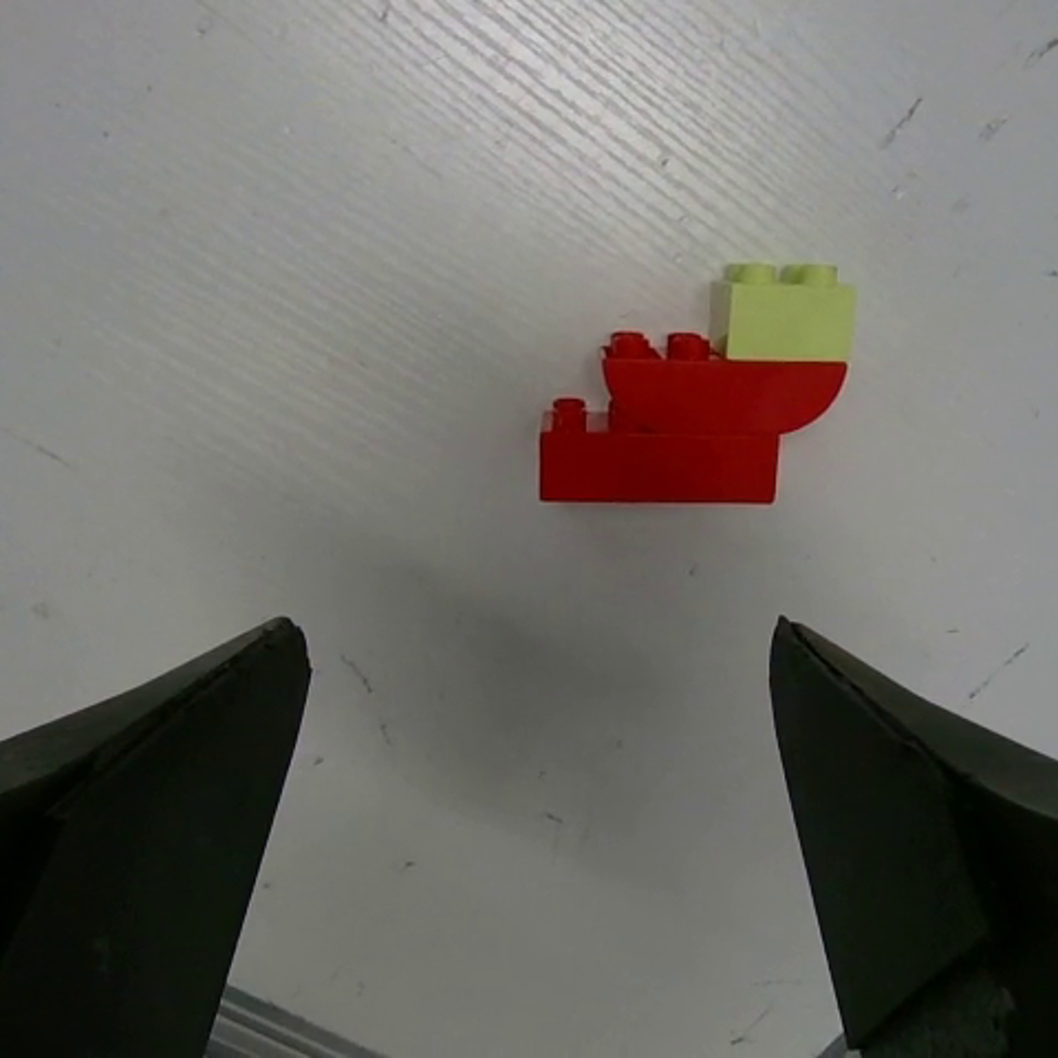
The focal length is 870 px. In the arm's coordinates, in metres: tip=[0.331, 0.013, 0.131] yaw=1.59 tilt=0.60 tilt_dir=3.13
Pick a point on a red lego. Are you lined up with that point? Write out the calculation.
Red lego: at (596, 457)
Where the gripper would land if lowered straight down: (544, 510)
Offset right in the picture ≈ 0.014 m
Offset up in the picture ≈ 0.015 m
Picture right, in the arm's axes = (cos(yaw), sin(yaw)) = (cos(1.59), sin(1.59)) = (-0.019, 1.000)
Picture up, in the arm's axes = (-sin(yaw), cos(yaw)) = (-1.000, -0.019)
Move = offset right * picture right + offset up * picture up = 0.014 * (-0.019, 1.000) + 0.015 * (-1.000, -0.019) = (-0.015, 0.014) m
New position = tip + move = (0.331, 0.013) + (-0.015, 0.014) = (0.316, 0.027) m
Distance to move = sqrt((-0.015)^2 + 0.014^2) = 0.021 m
Lined up (within 0.02 m)? 0.021 >= 0.02, so no
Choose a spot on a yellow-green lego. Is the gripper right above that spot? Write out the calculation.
Yellow-green lego: at (796, 314)
Where the gripper would land if lowered straight down: (544, 510)
Offset right in the picture ≈ 0.065 m
Offset up in the picture ≈ 0.052 m
Picture right, in the arm's axes = (cos(yaw), sin(yaw)) = (cos(1.59), sin(1.59)) = (-0.019, 1.000)
Picture up, in the arm's axes = (-sin(yaw), cos(yaw)) = (-1.000, -0.019)
Move = offset right * picture right + offset up * picture up = 0.065 * (-0.019, 1.000) + 0.052 * (-1.000, -0.019) = (-0.053, 0.064) m
New position = tip + move = (0.331, 0.013) + (-0.053, 0.064) = (0.278, 0.077) m
Distance to move = sqrt((-0.053)^2 + 0.064^2) = 0.083 m
Lined up (within 0.02 m)? 0.083 >= 0.02, so no
